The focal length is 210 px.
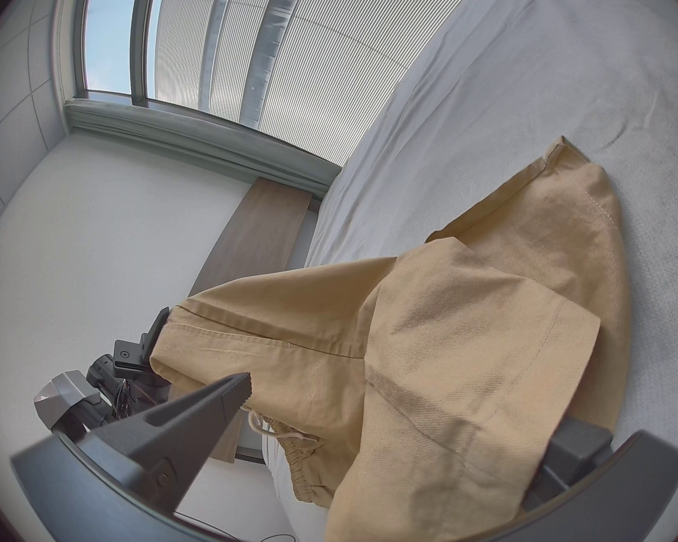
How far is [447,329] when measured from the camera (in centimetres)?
10.1

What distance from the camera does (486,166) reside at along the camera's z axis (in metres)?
0.17

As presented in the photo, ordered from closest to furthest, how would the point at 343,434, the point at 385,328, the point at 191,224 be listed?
the point at 385,328 < the point at 343,434 < the point at 191,224

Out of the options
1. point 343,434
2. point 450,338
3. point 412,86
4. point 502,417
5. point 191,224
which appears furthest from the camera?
point 191,224

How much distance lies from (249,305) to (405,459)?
0.659 feet

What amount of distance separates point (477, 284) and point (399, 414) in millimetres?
81

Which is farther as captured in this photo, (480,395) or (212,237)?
(212,237)

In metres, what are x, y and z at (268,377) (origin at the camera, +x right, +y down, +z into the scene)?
(-0.066, 0.098, 0.179)

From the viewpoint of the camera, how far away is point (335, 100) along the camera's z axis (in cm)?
94.5

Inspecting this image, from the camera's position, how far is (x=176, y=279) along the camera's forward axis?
2.938 ft

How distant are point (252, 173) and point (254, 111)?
0.39m

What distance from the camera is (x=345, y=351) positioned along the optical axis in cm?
22.0

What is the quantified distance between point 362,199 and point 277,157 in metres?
0.89

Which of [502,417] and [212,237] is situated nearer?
[502,417]

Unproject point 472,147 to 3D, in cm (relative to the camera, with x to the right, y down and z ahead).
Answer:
(15.1, -14.1, 19.3)

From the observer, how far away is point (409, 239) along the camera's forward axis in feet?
0.88

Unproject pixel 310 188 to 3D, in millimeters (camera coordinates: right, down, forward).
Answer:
(-187, -533, 1316)

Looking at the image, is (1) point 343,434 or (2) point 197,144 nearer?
(1) point 343,434

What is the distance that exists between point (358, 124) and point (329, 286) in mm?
1173

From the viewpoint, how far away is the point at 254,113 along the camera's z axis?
1056 mm

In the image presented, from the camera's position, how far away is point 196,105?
1013mm

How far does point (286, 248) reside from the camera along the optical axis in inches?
44.67

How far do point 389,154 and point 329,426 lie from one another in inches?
20.35
